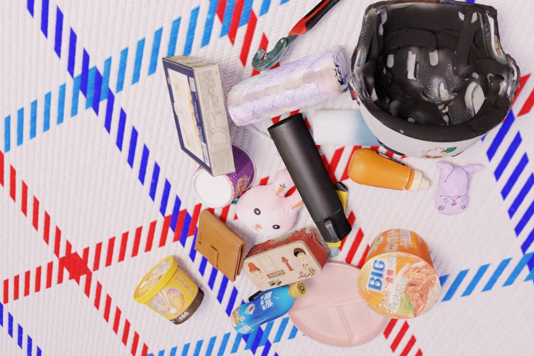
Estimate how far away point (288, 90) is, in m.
0.712
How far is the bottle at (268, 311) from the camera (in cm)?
97.9
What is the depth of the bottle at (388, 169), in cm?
82.5
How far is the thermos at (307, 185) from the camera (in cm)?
83.1
